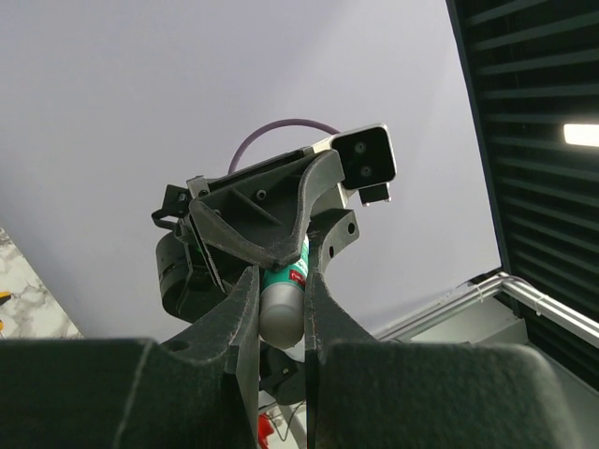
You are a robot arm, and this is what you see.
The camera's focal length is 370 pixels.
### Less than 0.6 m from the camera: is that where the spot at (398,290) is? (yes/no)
No.

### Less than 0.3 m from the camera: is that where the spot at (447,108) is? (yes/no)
No.

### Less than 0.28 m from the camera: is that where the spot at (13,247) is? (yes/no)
No.

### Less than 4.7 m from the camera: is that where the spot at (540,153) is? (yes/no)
Yes.

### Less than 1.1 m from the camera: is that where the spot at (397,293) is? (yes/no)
Yes.

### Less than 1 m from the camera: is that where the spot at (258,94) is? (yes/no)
Yes.

